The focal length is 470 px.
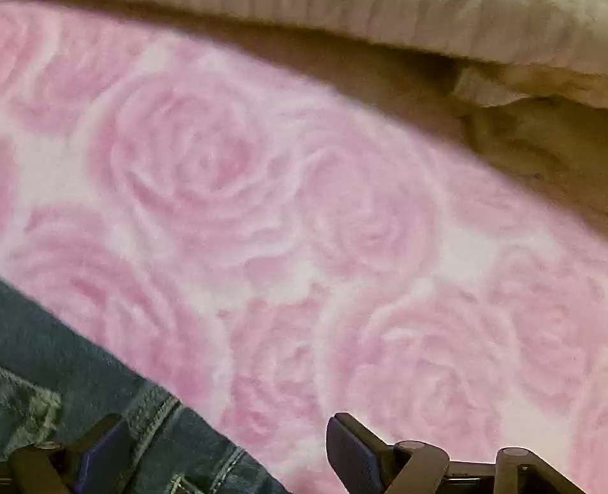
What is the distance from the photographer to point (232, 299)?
9.25 inches

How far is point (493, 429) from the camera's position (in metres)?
0.26

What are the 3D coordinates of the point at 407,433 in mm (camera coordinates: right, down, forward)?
(58, 97, 236)

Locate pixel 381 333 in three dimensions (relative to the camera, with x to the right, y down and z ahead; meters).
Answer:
(0.044, 0.047, 0.258)

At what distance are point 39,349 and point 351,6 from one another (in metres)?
0.28

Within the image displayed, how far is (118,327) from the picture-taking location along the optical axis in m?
0.21

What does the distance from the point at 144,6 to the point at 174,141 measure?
0.473 feet

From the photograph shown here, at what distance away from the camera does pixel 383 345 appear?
25.5cm

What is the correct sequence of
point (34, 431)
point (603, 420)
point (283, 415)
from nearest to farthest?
point (34, 431), point (283, 415), point (603, 420)

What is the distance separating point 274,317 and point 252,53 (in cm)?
20.4

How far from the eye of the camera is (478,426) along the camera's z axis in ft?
0.84

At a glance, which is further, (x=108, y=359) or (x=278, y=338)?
(x=278, y=338)

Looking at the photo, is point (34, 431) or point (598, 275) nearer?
point (34, 431)

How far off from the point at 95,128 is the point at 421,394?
24.2cm

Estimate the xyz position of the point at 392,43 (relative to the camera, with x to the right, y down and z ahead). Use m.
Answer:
(0.068, -0.145, 0.315)

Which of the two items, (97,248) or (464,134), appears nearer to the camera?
(97,248)

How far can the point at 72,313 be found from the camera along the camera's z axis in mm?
202

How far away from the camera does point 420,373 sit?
0.26m

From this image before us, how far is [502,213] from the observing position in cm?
35.0

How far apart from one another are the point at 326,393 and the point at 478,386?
104 mm

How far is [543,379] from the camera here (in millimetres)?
291

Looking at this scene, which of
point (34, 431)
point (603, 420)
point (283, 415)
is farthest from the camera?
point (603, 420)
